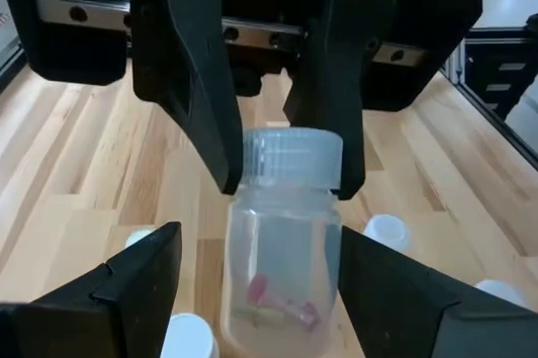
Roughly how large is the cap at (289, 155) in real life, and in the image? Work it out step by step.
Real size ≈ 2.8 cm
Opposite edges: (244, 153), (341, 159)
Size in pixels = sqrt((341 - 244)^2 + (159 - 153)^2) = 97 px
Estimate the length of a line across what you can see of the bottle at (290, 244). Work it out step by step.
Real size ≈ 3.3 cm
Opposite edges: (227, 242), (340, 247)
Size in pixels = sqrt((340 - 227)^2 + (247 - 242)^2) = 113 px
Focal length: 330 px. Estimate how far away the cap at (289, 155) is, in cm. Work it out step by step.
Depth = focal length * real size / size in pixels = 330 * 2.8 / 97 = 9.5 cm
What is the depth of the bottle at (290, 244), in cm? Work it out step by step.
Depth = focal length * real size / size in pixels = 330 * 3.3 / 113 = 9.6 cm
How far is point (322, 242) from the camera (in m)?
0.091
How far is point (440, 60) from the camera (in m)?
0.154
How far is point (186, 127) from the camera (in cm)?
11.7
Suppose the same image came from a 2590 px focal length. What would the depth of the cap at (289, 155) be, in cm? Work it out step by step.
Depth = focal length * real size / size in pixels = 2590 * 2.8 / 97 = 74.8 cm
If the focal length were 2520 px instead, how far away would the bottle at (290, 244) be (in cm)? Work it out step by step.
Depth = focal length * real size / size in pixels = 2520 * 3.3 / 113 = 73.6 cm
